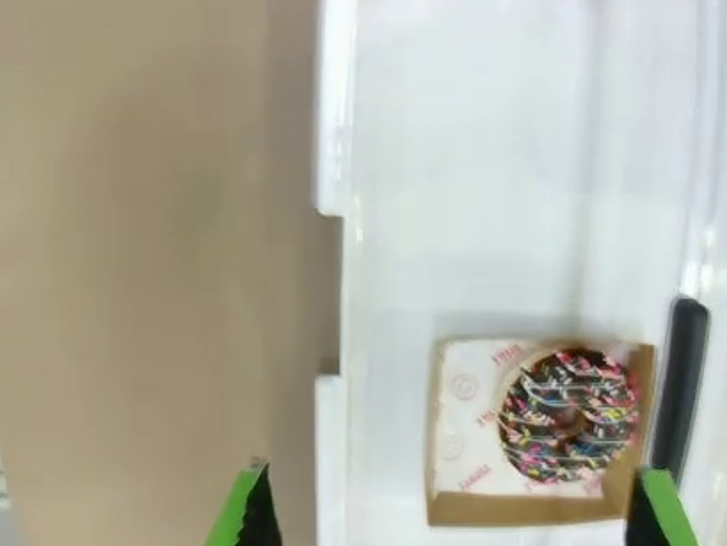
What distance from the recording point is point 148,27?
365 millimetres

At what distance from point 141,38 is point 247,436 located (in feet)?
0.878

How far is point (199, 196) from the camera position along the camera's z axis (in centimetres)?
38.7

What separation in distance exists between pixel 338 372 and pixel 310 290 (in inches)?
2.22

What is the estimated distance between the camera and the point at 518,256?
389 mm

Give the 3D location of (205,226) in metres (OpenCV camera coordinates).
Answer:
(-0.098, -0.029, 0.391)

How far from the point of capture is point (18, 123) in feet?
1.235

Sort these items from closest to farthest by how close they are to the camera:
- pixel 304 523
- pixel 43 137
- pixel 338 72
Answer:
pixel 338 72
pixel 43 137
pixel 304 523

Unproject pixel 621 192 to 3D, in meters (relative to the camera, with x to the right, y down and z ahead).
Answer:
(0.161, -0.052, 0.380)

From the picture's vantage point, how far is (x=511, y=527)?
1.319 ft

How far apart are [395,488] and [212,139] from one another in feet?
0.846

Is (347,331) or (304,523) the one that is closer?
(347,331)

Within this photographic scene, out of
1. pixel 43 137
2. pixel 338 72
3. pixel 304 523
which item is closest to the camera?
pixel 338 72

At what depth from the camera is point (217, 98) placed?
37.5cm

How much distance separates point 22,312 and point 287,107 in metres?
0.228

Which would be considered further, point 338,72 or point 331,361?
point 331,361

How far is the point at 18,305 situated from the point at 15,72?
157 mm

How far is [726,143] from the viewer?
371 millimetres

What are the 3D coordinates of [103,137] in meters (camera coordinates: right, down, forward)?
(-0.165, -0.086, 0.379)

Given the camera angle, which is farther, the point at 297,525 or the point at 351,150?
the point at 297,525

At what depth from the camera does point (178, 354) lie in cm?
40.9

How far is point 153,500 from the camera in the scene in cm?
43.1

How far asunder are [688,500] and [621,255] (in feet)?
0.670
